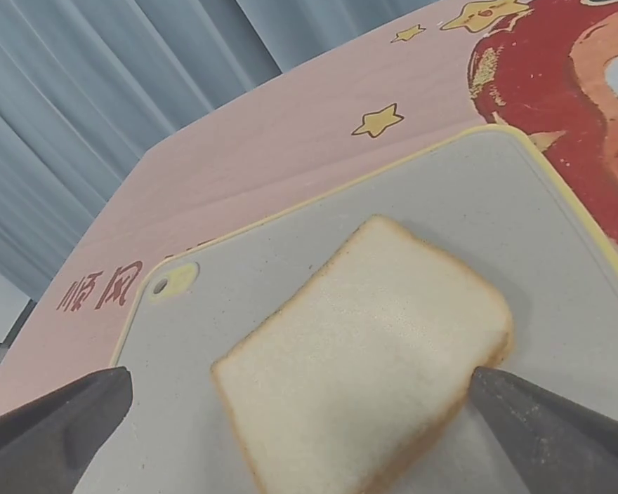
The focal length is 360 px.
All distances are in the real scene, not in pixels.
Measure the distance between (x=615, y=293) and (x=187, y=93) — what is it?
114.9 centimetres

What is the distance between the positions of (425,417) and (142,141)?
1.352 metres

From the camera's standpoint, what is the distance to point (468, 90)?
8.09 inches

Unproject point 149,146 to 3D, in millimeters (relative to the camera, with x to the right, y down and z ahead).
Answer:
(-583, -357, 1222)

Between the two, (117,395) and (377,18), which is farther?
(377,18)

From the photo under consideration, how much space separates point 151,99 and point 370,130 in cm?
107.1

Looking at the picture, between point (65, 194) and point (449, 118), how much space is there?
1821mm

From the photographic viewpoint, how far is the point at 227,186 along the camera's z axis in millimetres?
295

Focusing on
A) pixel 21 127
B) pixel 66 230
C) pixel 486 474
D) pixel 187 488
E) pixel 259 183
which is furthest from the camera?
pixel 66 230

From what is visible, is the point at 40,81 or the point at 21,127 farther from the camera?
the point at 21,127

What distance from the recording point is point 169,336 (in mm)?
198

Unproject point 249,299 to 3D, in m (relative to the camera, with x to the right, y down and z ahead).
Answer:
(-0.030, 0.027, 0.183)

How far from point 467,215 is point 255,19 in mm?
860

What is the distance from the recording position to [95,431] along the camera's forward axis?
8.0 centimetres

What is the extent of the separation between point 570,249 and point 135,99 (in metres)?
1.274

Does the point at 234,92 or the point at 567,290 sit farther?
the point at 234,92

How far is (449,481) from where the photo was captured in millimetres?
90

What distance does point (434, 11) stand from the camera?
324 mm

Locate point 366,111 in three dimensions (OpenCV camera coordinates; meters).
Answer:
(0.043, -0.100, 0.256)

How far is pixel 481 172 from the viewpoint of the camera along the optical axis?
0.154 meters

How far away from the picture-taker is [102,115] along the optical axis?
114.5 cm

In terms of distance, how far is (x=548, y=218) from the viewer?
122mm

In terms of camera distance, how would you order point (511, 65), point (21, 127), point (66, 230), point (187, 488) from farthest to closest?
point (66, 230) → point (21, 127) → point (511, 65) → point (187, 488)
